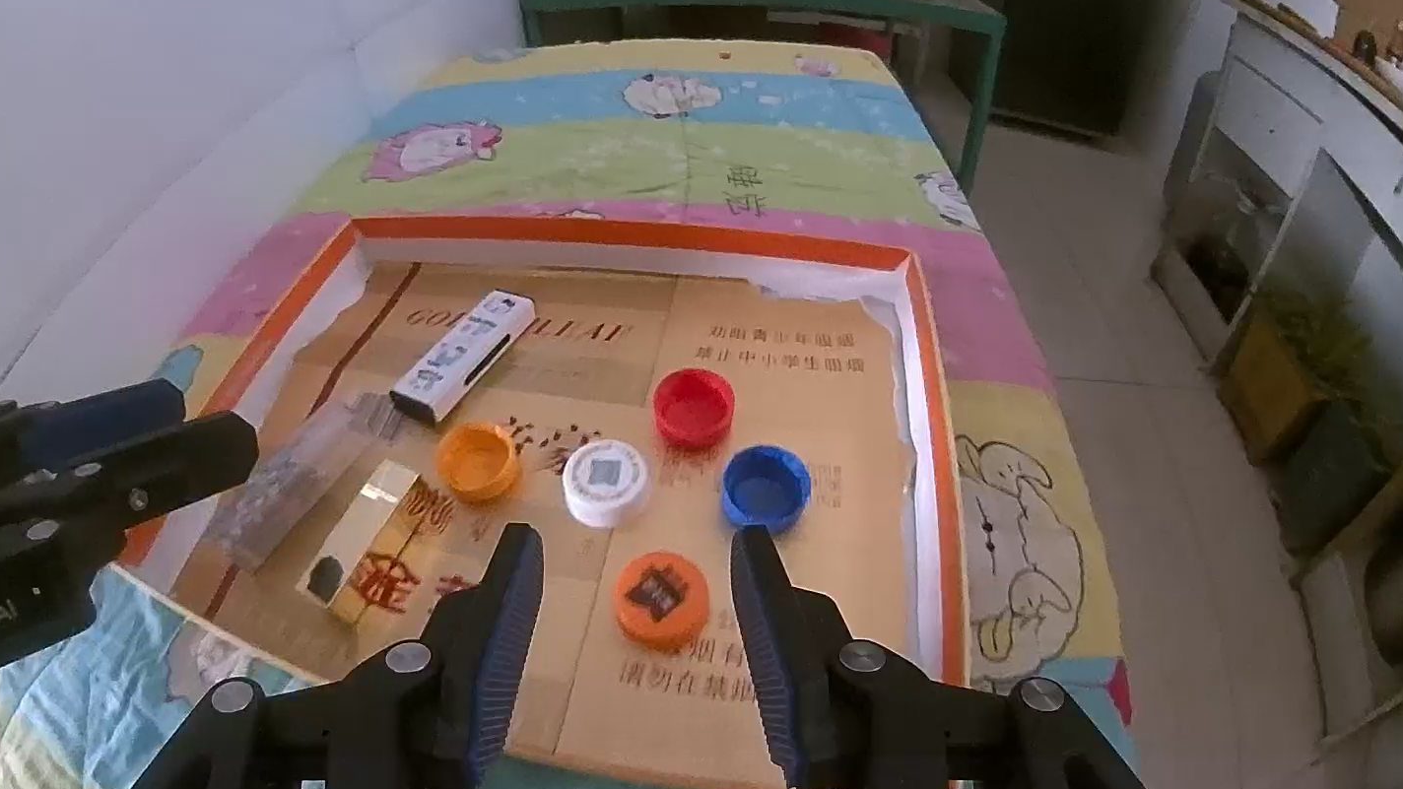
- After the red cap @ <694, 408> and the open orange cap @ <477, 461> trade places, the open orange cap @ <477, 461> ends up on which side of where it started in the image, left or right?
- Right
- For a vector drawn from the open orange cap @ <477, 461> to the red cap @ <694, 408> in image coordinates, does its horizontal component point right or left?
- Right
